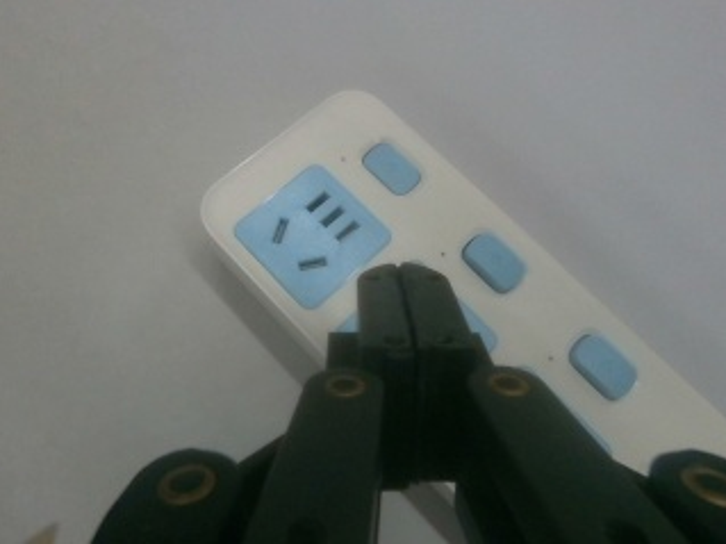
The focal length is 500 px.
The Euclidean distance from the blue socket at <315, 235> to point <465, 251> measures 4.4 cm.
Of the pair the power strip at <260, 203> and point <142, 251>, the one farther out is point <142, 251>.
Relative to the camera, point <21, 417> sits at a depth of 14.8 cm.
How much farther point <451, 101> is than point <465, 251> from the camera: 5.4 cm.
The blue socket at <315, 235> appears at a camera distance of 14.4 cm.
